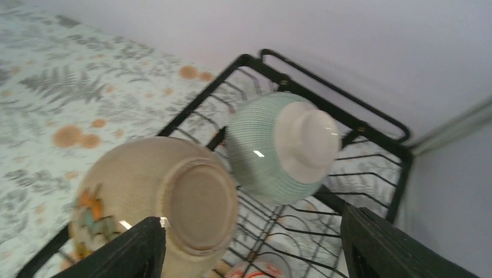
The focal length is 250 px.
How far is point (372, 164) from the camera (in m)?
0.52
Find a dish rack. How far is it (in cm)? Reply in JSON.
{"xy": [286, 234], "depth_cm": 42.6}
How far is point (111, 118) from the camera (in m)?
0.48
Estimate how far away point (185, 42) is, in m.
0.53
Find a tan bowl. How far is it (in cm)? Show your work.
Position in the image: (159, 176)
Opposite edges: (79, 186), (235, 223)
Span in the image = sqrt((235 - 79)^2 + (223 - 186)^2) = 160 px
Real span ≈ 9.9 cm
Depth = focal length * real span / span in the image = 250 * 9.9 / 160 = 15.5 cm
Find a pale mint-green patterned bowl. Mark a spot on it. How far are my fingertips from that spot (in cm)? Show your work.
Where the fingertips would meet: at (252, 229), depth ≈ 9.5 cm
Pale mint-green patterned bowl: at (282, 138), depth ≈ 19.6 cm
Ahead = object depth - fingertip depth = 19.6 - 9.5 = 10.1 cm
Right of the fingertips ≈ 2.6 cm
Down from the fingertips ≈ -3.6 cm
Total distance = sqrt(ahead^2 + right^2 + down^2) = sqrt(10.1^2 + 2.6^2 + (-3.6)^2) = 11.0 cm
